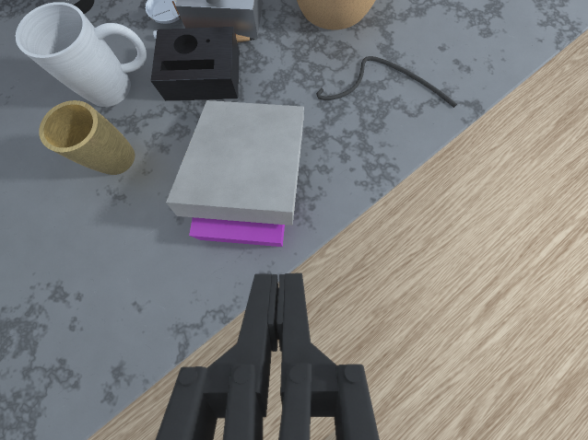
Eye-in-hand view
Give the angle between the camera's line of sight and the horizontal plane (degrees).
76 degrees

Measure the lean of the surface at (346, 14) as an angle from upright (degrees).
11 degrees

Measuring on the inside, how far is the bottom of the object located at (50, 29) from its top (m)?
0.079 meters

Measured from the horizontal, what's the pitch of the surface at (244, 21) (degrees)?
90 degrees

